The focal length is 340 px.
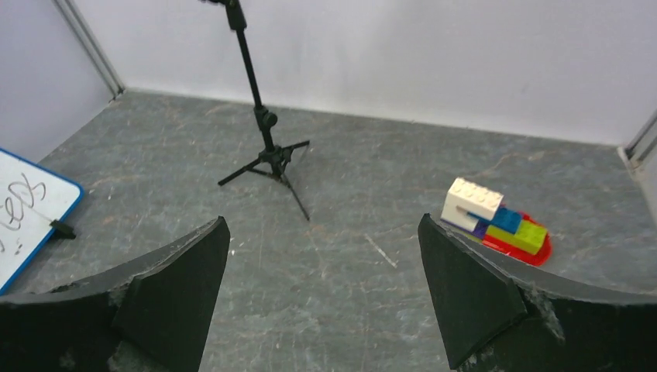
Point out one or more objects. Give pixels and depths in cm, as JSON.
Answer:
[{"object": "small black clip", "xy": [62, 229], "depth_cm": 53.4}]

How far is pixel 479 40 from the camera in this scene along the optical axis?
1.826ft

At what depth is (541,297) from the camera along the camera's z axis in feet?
0.22

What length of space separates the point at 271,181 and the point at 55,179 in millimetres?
366

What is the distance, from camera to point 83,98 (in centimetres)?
83.6

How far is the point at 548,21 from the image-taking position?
0.51 meters

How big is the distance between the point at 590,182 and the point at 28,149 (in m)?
1.11

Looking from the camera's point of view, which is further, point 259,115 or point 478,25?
point 478,25

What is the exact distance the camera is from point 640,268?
435mm

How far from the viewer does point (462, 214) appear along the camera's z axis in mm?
463

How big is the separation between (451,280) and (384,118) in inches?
24.10

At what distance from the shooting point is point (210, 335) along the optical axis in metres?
0.42

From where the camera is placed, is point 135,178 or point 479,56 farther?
point 135,178

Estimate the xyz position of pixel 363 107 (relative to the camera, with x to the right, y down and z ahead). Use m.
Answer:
(0.078, -0.170, 0.711)

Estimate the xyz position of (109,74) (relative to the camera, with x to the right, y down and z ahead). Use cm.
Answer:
(-56.9, -29.5, 87.0)

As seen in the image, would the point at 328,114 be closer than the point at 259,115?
No

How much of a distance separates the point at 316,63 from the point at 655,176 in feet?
2.02

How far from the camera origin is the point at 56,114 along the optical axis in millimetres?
784
